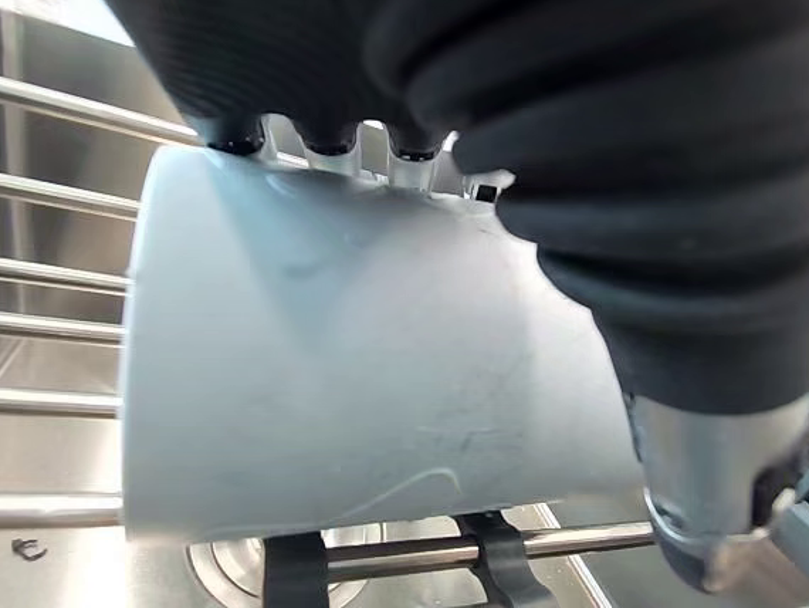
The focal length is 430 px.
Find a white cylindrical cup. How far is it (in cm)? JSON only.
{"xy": [347, 380], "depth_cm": 8.6}
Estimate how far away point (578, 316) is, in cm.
10.2
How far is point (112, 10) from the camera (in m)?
0.065
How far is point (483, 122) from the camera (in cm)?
6.0
